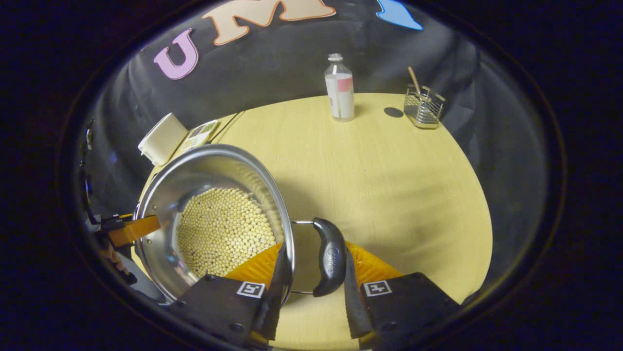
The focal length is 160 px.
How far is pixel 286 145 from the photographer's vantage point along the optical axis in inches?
14.07

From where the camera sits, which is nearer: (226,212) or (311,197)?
(226,212)

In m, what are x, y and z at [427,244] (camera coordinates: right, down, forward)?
(0.177, 0.114, 0.172)

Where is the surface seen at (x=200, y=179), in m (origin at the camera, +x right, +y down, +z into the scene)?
(-0.178, -0.001, 0.205)

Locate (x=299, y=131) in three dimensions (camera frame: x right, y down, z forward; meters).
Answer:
(-0.033, -0.139, 0.380)

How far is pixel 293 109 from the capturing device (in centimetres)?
45.4

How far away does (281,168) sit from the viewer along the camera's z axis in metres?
0.319

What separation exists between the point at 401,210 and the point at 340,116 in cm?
28.3

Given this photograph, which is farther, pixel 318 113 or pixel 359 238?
pixel 318 113

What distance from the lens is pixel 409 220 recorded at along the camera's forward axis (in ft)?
0.671

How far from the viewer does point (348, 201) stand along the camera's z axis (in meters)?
0.249

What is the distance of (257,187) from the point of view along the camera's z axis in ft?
0.607

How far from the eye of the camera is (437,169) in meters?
0.243

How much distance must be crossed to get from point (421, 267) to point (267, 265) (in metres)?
0.215

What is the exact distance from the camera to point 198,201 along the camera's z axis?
0.683 ft

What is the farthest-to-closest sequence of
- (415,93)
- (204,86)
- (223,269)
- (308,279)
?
(204,86) > (415,93) > (308,279) > (223,269)

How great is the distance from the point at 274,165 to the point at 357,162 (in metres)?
0.171

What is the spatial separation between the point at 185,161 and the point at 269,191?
158 mm

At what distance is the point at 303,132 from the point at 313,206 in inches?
8.67

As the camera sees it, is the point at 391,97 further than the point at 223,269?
Yes

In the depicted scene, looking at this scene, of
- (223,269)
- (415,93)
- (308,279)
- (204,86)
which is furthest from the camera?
(204,86)

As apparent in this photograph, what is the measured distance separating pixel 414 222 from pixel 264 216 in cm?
22.5

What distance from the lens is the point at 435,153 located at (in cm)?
26.5
